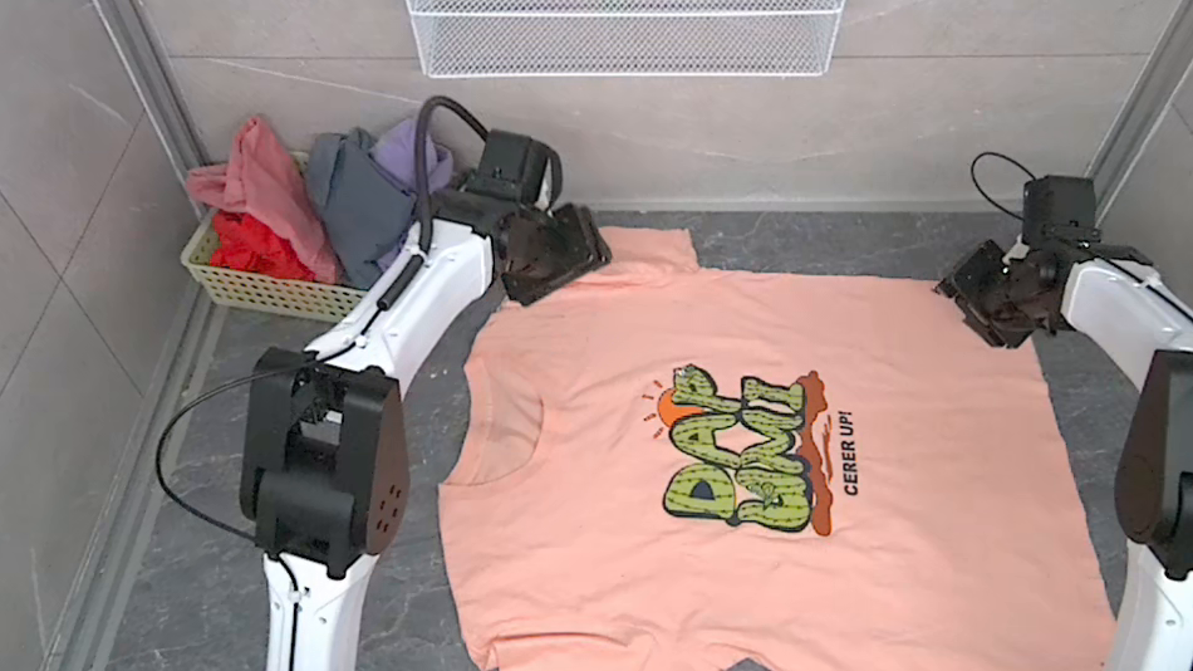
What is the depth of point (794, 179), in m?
1.227
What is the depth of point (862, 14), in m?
1.042
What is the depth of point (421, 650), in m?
0.866
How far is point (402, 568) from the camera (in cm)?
91.3
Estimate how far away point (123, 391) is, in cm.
106.0
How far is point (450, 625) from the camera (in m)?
0.877
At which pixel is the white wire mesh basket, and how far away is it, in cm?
(490, 5), 89.7 cm
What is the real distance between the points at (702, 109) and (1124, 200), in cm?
58.6
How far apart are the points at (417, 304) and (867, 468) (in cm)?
56.4
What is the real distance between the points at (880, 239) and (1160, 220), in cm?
33.6
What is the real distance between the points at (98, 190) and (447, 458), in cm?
48.8
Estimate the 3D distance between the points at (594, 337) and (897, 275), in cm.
39.6
